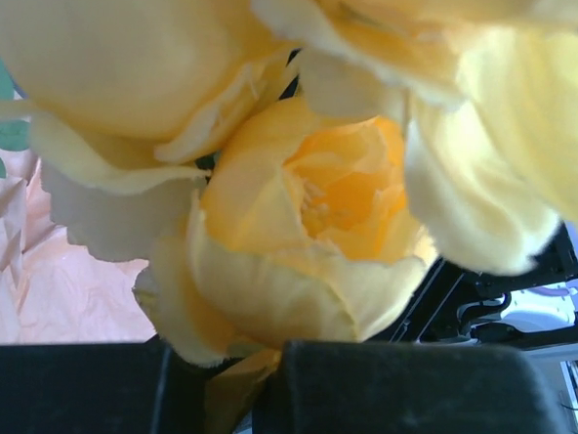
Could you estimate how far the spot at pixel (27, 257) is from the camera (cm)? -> roughly 38.5 cm
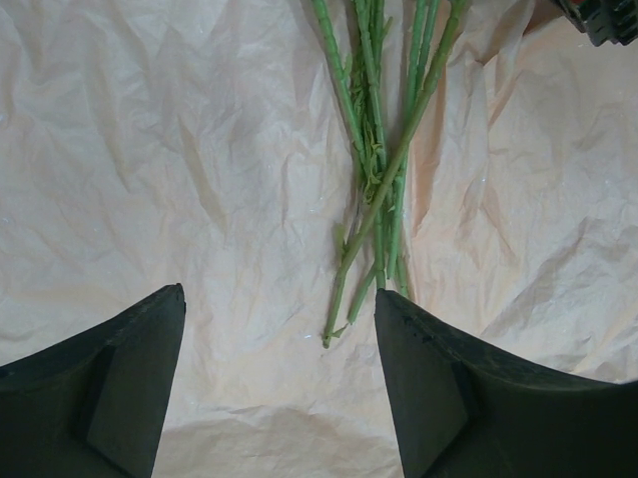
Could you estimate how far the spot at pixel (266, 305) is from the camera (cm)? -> roughly 28.2 cm
